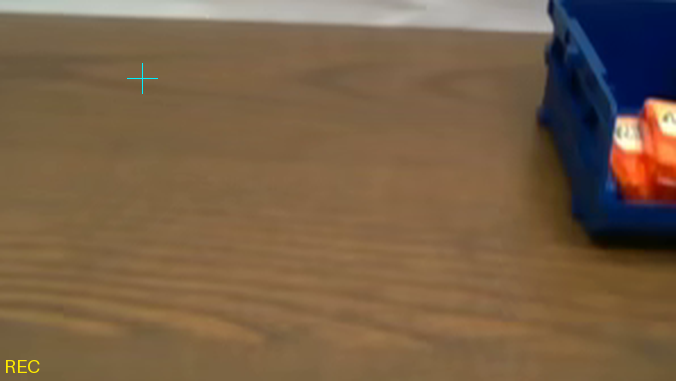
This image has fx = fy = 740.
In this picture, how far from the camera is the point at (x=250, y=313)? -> around 0.338m
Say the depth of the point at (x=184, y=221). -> around 0.390m
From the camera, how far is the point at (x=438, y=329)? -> around 0.333m
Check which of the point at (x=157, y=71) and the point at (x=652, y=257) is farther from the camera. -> the point at (x=157, y=71)
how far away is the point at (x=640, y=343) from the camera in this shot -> around 0.329m
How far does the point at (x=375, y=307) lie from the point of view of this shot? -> around 0.343m
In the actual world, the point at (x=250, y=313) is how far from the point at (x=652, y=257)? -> around 0.205m
